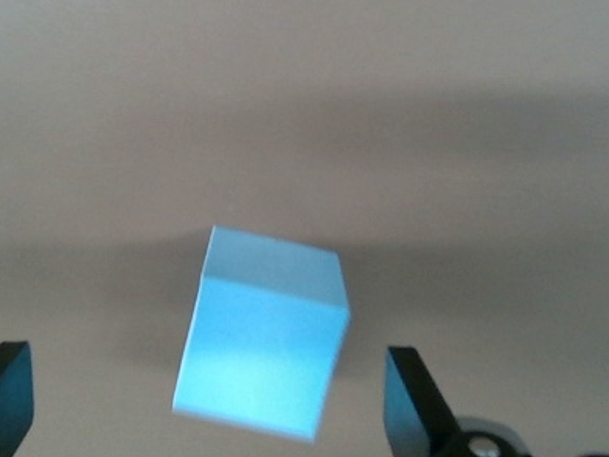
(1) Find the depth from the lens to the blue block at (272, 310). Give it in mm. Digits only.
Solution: 233
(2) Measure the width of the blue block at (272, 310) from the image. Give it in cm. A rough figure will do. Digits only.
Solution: 6
